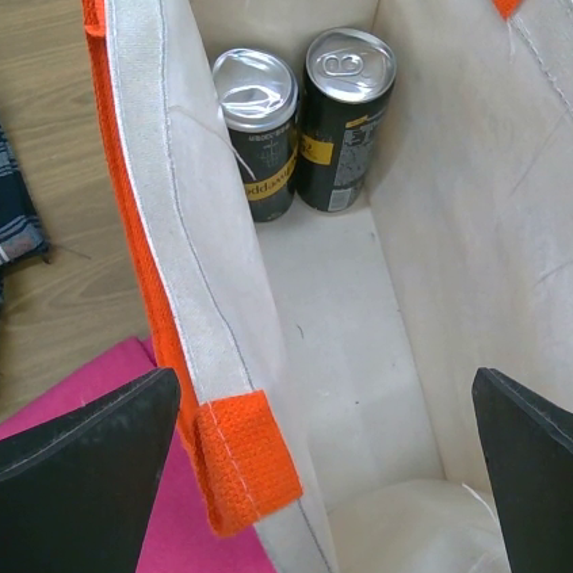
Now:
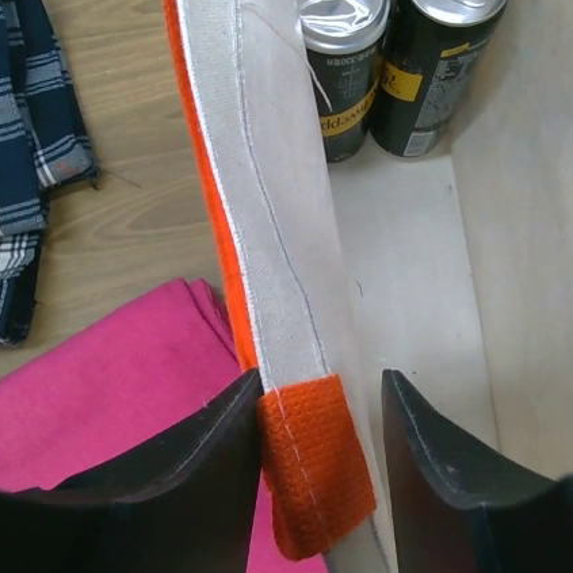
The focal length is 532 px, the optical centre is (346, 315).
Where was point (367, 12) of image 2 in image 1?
[279, 97]
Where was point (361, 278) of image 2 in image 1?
[301, 322]
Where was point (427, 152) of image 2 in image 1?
[348, 206]
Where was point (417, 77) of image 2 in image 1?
[329, 145]
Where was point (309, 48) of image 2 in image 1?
[232, 128]
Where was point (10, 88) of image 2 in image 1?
out of view
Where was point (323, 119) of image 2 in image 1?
[250, 186]
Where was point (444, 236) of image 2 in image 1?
[372, 277]
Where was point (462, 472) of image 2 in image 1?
on the gripper
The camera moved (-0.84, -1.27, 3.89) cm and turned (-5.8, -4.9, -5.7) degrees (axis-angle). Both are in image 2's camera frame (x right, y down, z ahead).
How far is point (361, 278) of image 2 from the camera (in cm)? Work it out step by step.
Match in image 1: (301, 322)
Lens distortion: small
Corrected for the turn = (301, 322) rotated by (5.8, 4.9, 5.7) degrees = (349, 266)
Disparity in x = 349 - 361 = -12 px
Pixels from centre = 349 - 346 = 3 px
Depth = (focal length · move right - pixels from centre · move ahead) / disparity = (532 · (-0.84) - 3 · 3.89) / (-12) = (-446.88 - 11.67) / (-12) = -458.55 / (-12) = 38.2 cm
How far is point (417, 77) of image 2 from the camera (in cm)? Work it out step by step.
Match in image 1: (329, 145)
Lens distortion: small
Corrected for the turn = (329, 145) rotated by (5.8, 4.9, 5.7) degrees = (395, 84)
Disparity in x = 395 - 417 = -22 px
Pixels from centre = 395 - 346 = 49 px
Depth = (focal length · move right - pixels from centre · move ahead) / disparity = (532 · (-0.84) - 49 · 3.89) / (-22) = (-446.88 - 190.61) / (-22) = -637.49 / (-22) = 29.0 cm
